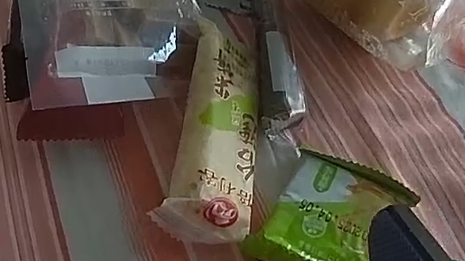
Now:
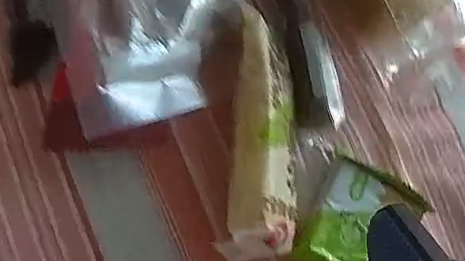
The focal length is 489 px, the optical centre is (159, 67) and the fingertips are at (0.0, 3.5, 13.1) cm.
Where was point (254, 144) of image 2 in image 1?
[195, 126]
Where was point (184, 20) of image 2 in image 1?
[140, 30]
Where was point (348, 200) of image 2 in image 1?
[311, 191]
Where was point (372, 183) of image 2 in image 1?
[342, 175]
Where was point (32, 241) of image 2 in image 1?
[7, 223]
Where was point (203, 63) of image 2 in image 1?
[159, 66]
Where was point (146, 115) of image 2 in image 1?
[94, 101]
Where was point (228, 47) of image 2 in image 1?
[188, 55]
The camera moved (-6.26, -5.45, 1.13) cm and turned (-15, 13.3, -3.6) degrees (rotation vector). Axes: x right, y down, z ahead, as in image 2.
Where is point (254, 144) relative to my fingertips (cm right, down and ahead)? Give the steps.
Match in image 1: (195, 126)
Lens distortion: small
Corrected for the turn = (195, 126) rotated by (15, -13.3, 3.6) degrees = (80, -5)
Disparity in x = 80 − 254 = -174 px
Pixels from centre = 80 − 159 = -79 px
Depth = (focal length × move right − pixels from centre × move ahead) ÷ disparity = (489 × (-6.26) − (-79) × 1.13) ÷ (-174) = (-3061.14 − (-89.27)) ÷ (-174) = -2971.87 ÷ (-174) = 17.1 cm
Right of the camera = (x − centre x) × depth ÷ focal length = (254 − 159) × 17.1 ÷ 489 = 3.3 cm
Down from the camera = (y − centre y) × depth ÷ focal length = (144 − 67) × 17.1 ÷ 489 = 2.7 cm
Offset = (right, down, depth) − fingertips = (3.3, 2.7, 17.1) − (0.0, 3.5, 13.1) = (3.3, -0.8, 4.0) cm
Would the fingertips close on that exact spot? no
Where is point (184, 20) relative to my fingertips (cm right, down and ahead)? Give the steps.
Match in image 1: (140, 30)
Lens distortion: small
Corrected for the turn = (140, 30) rotated by (15, -13.3, 3.6) degrees = (25, -114)
Disparity in x = 25 − 184 = -159 px
Pixels from centre = 25 − 159 = -134 px
Depth = (focal length × move right − pixels from centre × move ahead) ÷ disparity = (489 × (-6.26) − (-134) × 1.13) ÷ (-159) = (-3061.14 − (-151.42)) ÷ (-159) = -2909.72 ÷ (-159) = 18.3 cm
Right of the camera = (x − centre x) × depth ÷ focal length = (184 − 159) × 18.3 ÷ 489 = 0.9 cm
Down from the camera = (y − centre y) × depth ÷ focal length = (20 − 67) × 18.3 ÷ 489 = -1.8 cm
Offset = (right, down, depth) − fingertips = (0.9, -1.8, 18.3) − (0.0, 3.5, 13.1) = (0.9, -5.3, 5.2) cm
Would the fingertips close on that exact spot? no
